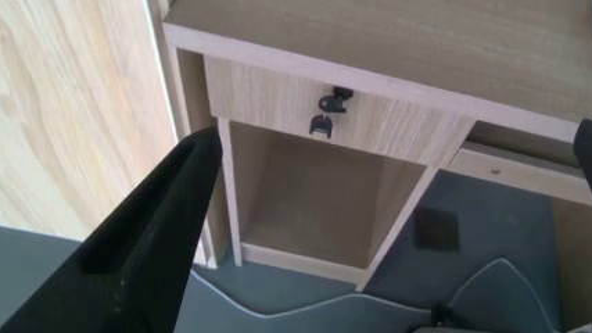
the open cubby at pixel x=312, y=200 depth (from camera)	86 cm.
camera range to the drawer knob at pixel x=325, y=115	45 cm.
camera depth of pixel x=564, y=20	46 cm.
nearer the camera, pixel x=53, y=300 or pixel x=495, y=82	Pixel x=53, y=300.
